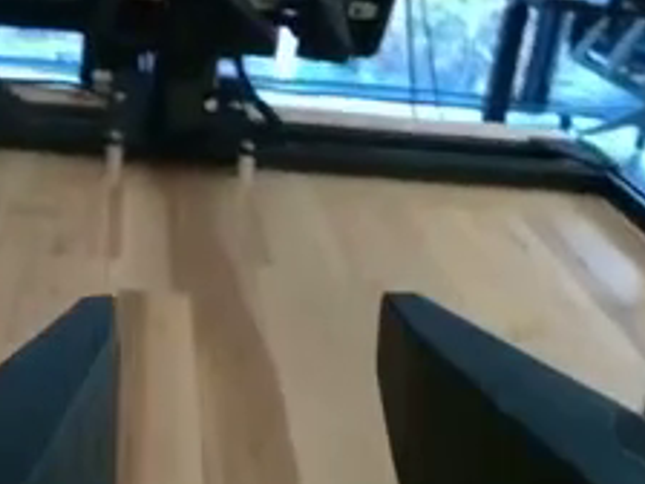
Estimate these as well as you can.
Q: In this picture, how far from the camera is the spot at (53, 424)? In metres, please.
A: Depth: 0.071 m.
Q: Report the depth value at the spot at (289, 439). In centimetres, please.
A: I'd say 45.9 cm.
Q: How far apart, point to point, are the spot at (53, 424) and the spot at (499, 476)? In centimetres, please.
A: Somewhere around 3.6 cm.
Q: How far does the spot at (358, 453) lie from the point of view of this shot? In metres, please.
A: About 0.458 m.
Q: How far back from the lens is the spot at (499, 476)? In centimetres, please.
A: Its depth is about 8.0 cm.
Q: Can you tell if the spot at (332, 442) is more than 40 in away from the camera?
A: no
